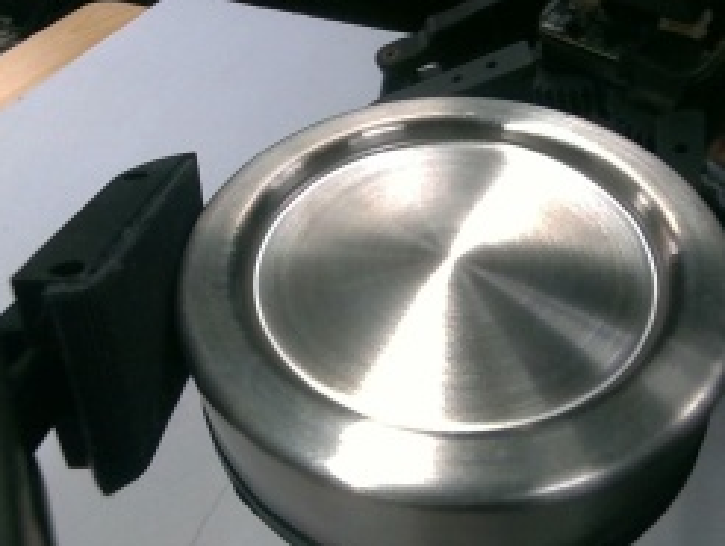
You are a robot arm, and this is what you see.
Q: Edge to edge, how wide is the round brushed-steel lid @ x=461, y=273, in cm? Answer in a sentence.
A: The round brushed-steel lid @ x=461, y=273 measures 7.2cm across.
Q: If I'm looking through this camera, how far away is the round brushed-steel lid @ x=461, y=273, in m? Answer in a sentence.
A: The camera sees the round brushed-steel lid @ x=461, y=273 at a depth of 0.090m.
